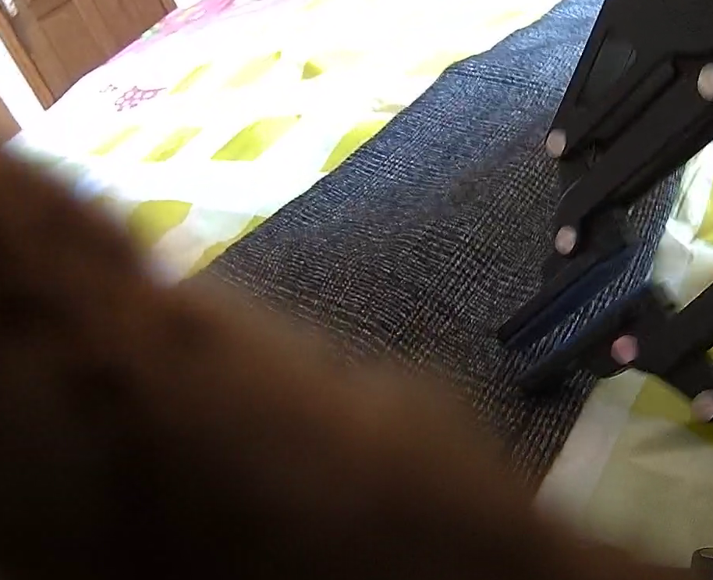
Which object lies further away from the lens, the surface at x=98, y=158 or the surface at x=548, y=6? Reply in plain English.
The surface at x=98, y=158 is deeper.
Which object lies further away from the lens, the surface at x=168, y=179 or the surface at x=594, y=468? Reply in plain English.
The surface at x=168, y=179 is deeper.
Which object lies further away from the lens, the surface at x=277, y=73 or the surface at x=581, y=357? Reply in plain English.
The surface at x=277, y=73 is deeper.
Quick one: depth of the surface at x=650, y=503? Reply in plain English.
About 13.4cm.
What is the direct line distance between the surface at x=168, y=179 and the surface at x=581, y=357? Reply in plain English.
About 33.4cm apart.
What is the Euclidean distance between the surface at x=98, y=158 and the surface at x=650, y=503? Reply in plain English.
It comes to 54.4cm.
